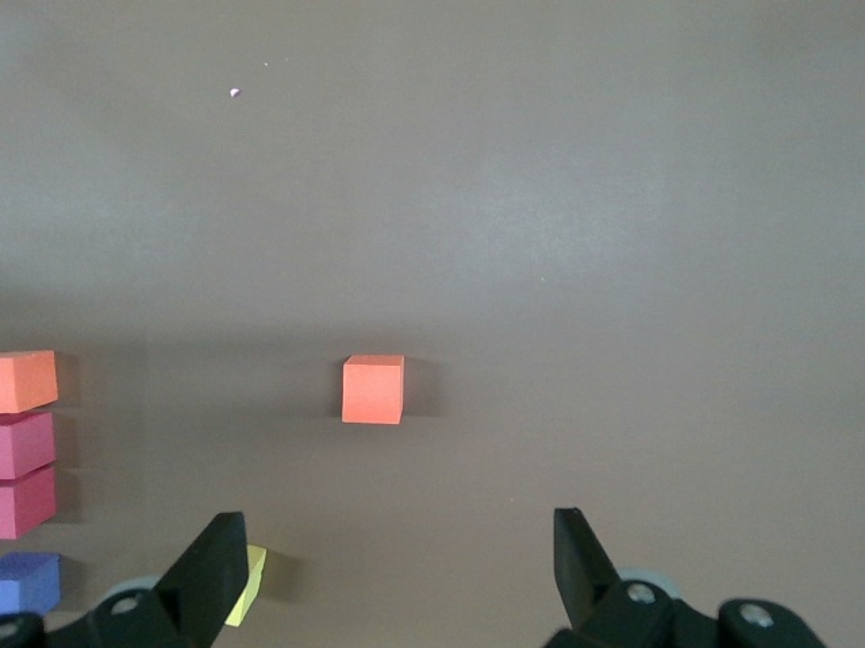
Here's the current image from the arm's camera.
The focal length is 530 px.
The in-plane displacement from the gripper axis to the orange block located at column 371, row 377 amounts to 0.05 m left and 0.04 m down.
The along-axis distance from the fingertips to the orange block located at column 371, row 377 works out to 0.37 m.
